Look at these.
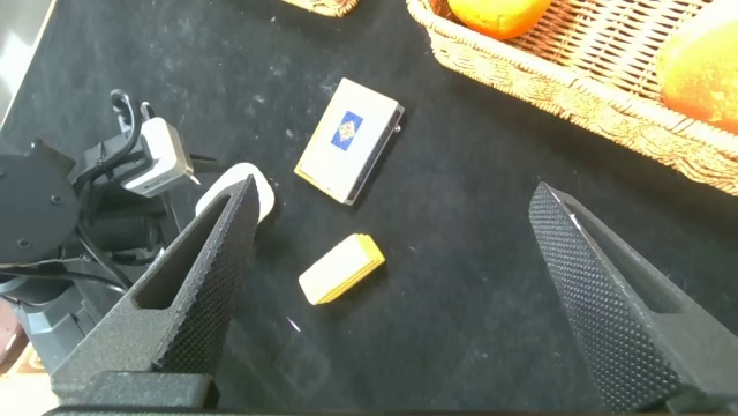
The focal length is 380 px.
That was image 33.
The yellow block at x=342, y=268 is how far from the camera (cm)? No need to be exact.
30 centimetres
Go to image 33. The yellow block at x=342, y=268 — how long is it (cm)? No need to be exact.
7 centimetres
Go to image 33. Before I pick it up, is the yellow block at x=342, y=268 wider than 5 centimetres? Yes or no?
no
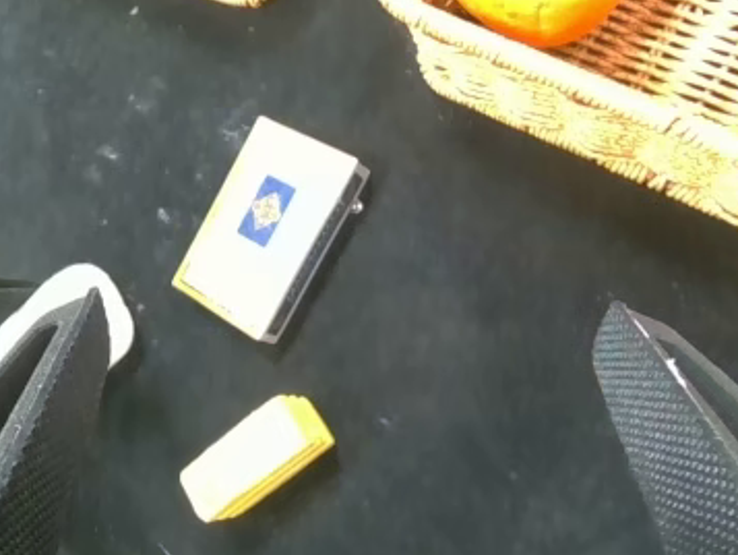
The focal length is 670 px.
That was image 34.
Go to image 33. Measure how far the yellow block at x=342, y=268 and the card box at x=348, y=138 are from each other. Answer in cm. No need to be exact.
11 centimetres
